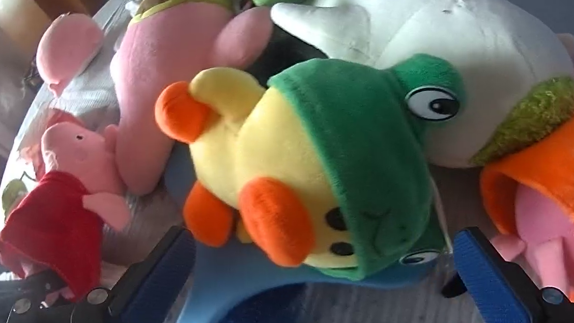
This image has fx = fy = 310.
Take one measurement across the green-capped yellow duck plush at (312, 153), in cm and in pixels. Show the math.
Real size: about 10.5 cm
Endpoints: (308, 60), (317, 268)
Size in the image = sqrt((317 - 308)^2 + (268 - 60)^2) = 208 px
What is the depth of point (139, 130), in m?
0.258
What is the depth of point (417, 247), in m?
0.164
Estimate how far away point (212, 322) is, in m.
0.185
